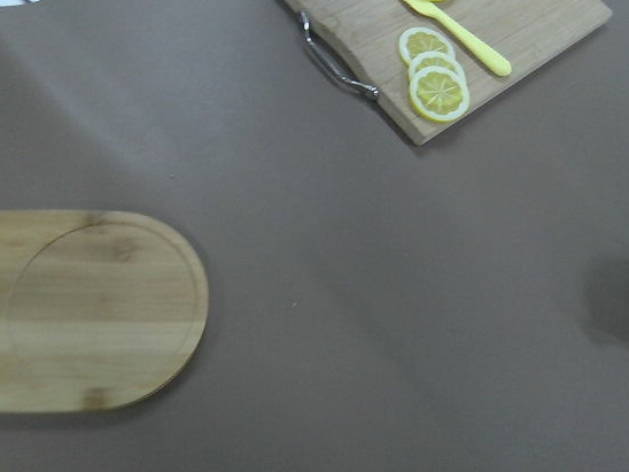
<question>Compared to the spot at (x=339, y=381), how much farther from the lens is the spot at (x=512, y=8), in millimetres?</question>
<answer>185 millimetres.</answer>
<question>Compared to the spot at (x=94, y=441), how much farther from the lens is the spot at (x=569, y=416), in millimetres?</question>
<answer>68 millimetres.</answer>
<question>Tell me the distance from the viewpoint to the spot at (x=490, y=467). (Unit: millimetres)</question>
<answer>380 millimetres.</answer>
